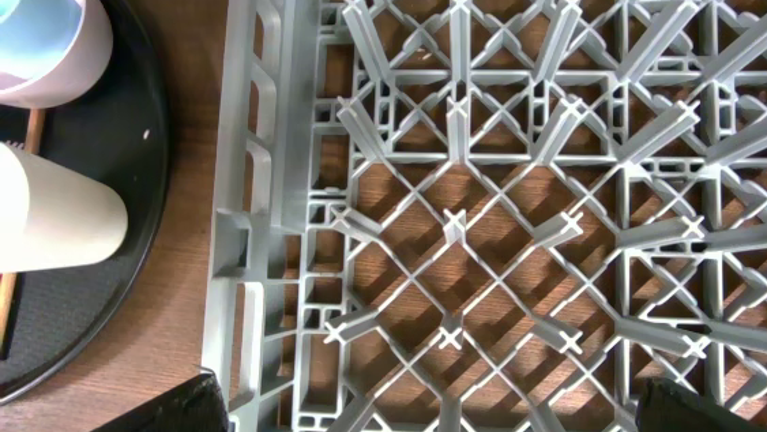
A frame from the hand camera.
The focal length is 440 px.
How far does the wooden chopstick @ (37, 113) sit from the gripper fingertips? about 38.3 cm
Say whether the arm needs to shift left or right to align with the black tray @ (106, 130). left
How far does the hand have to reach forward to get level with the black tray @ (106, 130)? about 24.8 cm
